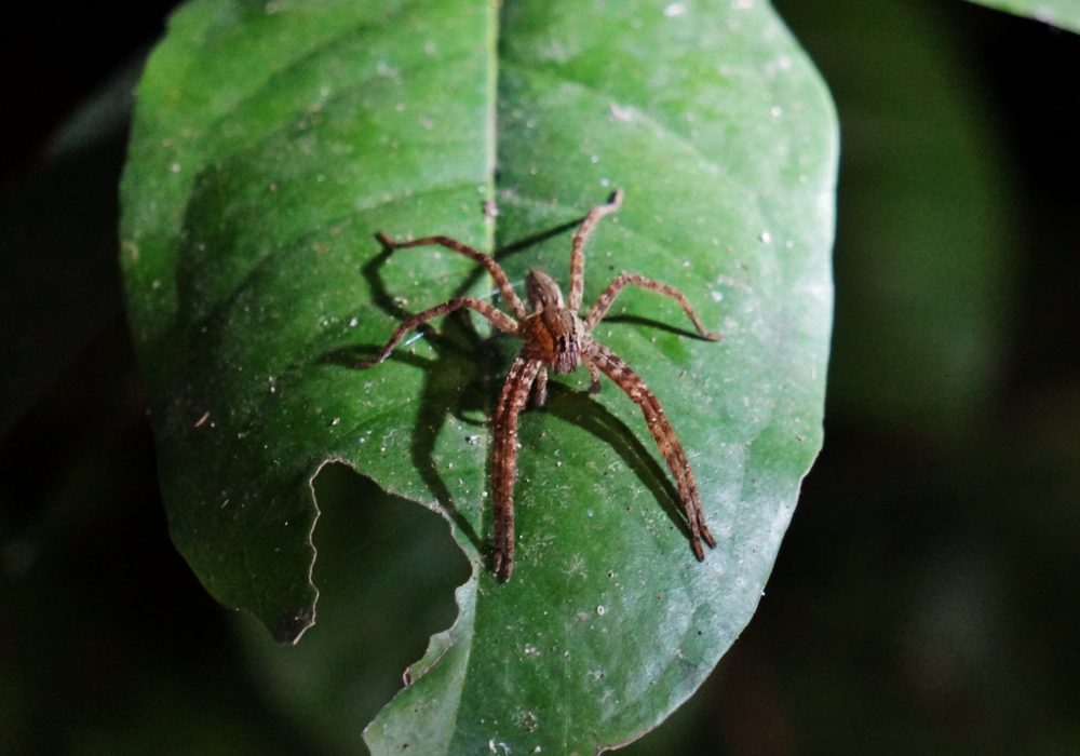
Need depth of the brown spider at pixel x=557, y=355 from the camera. Around 22.0 centimetres.
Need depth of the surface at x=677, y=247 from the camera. Around 22.2 centimetres.
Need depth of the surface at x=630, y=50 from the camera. Around 24.4 centimetres.
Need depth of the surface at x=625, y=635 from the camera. Around 18.5 centimetres.
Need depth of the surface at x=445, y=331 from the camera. Around 21.7 centimetres.
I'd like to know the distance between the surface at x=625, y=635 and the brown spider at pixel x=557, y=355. Around 5.2 centimetres.
